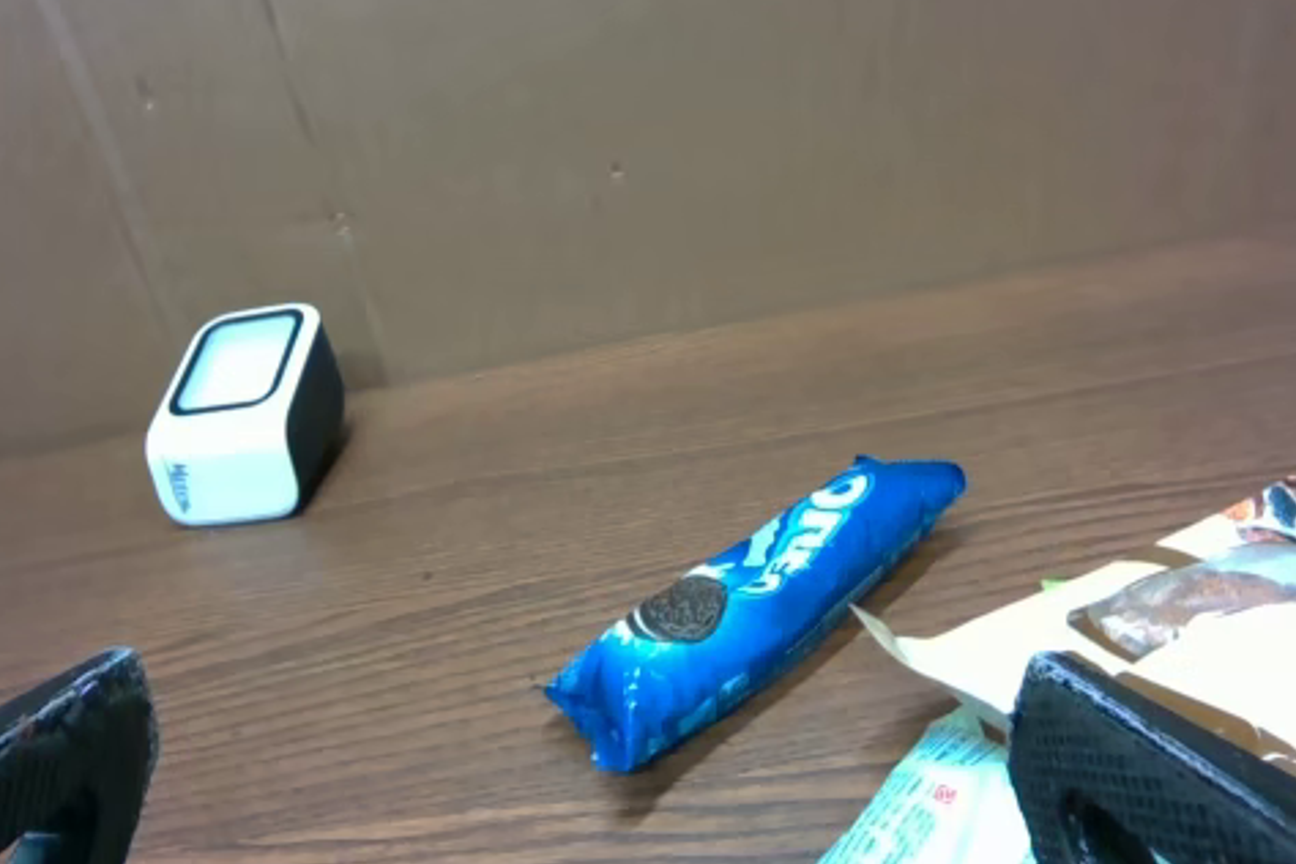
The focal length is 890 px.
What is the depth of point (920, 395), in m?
0.491
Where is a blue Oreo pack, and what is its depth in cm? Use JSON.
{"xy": [728, 627], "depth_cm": 31.2}
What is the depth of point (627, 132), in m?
0.583
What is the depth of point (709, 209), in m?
0.602
